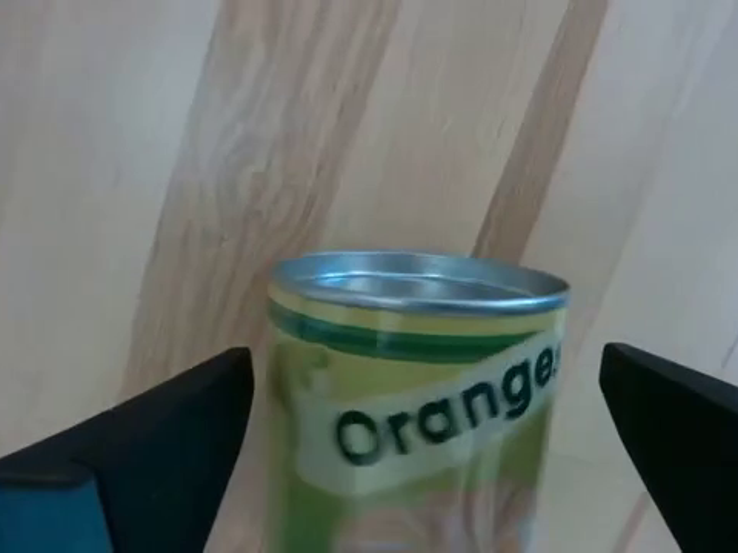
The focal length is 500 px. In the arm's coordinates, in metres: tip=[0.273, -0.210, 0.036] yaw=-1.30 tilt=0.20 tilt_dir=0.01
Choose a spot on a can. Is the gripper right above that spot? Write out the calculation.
Can: pixel (415, 352)
Where the gripper would land: (427, 368)
Offset right in the picture ≈ -0.005 m
Offset up in the picture ≈ 0.011 m
Picture right, in the arm's axes = (cos(yaw), sin(yaw)) = (cos(-1.30), sin(-1.30)) = (0.267, -0.964)
Picture up, in the arm's axes = (-sin(yaw), cos(yaw)) = (0.964, 0.267)
Move = offset right · picture right + offset up · picture up = -0.005 · (0.267, -0.964) + 0.011 · (0.964, 0.267) = (0.009, 0.008) m
Goal = tip + move = (0.273, -0.210) + (0.009, 0.008) = (0.282, -0.202) m
Length of the move = √(0.009² + 0.008²) = 0.012 m
Lined up (within 0.02 m)? 0.012 < 0.02, so yes
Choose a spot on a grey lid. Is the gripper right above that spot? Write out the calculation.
Grey lid: pixel (392, 278)
Where the gripper would land: (427, 368)
Offset right in the picture ≈ -0.005 m
Offset up in the picture ≈ 0.015 m
Picture right, in the arm's axes = (cos(yaw), sin(yaw)) = (cos(-1.30), sin(-1.30)) = (0.267, -0.964)
Picture up, in the arm's axes = (-sin(yaw), cos(yaw)) = (0.964, 0.267)
Move = offset right · picture right + offset up · picture up = -0.005 · (0.267, -0.964) + 0.015 · (0.964, 0.267) = (0.013, 0.009) m
Goal = tip + move = (0.273, -0.210) + (0.013, 0.009) = (0.286, -0.201) m
Length of the move = √(0.013² + 0.009²) = 0.016 m
Lined up (within 0.02 m)? 0.016 < 0.02, so yes
